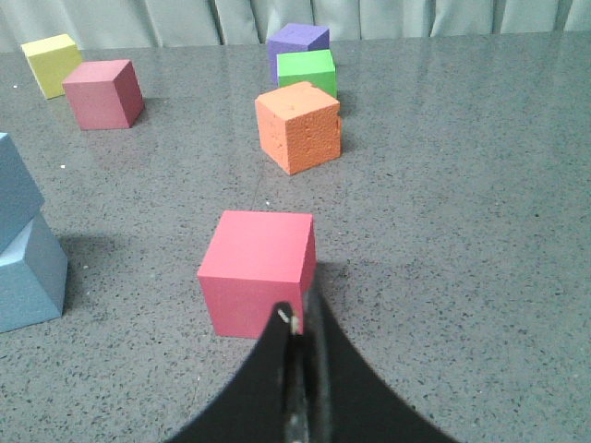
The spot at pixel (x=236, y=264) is 6.0 cm above the counter.
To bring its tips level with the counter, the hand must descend 15.7 cm.
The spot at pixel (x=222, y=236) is 6.0 cm above the counter.
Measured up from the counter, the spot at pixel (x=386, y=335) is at 0.0 cm.
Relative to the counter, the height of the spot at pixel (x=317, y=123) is 4.7 cm.
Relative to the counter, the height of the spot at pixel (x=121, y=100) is 3.5 cm.
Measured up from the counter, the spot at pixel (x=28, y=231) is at 5.9 cm.
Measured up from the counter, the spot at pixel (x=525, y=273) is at 0.0 cm.
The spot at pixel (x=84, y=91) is 5.0 cm above the counter.
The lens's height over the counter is 25.6 cm.
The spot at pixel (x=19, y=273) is 4.9 cm above the counter.
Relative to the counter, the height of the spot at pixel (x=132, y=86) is 3.4 cm.
